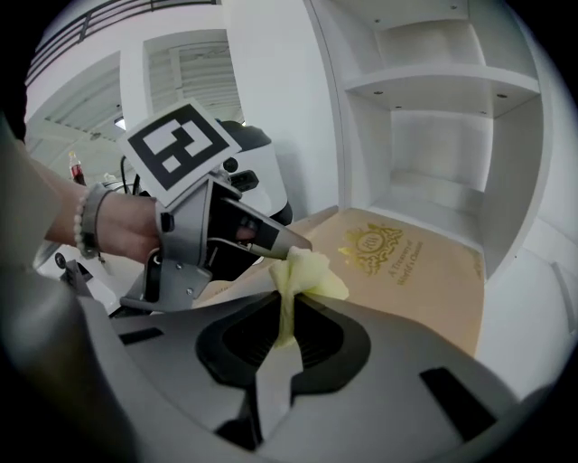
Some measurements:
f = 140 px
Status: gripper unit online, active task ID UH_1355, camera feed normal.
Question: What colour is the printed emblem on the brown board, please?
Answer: Gold or yellow

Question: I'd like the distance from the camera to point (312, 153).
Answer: I'd estimate 0.583 m.

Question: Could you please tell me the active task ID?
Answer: UH_1355

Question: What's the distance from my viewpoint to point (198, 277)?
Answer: Somewhere near 0.091 m.

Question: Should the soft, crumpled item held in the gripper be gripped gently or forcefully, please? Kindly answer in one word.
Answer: Gently

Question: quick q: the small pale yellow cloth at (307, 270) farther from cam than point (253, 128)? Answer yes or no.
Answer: no

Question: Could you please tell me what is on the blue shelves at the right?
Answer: The shelves at the right are actually white, and they look empty.

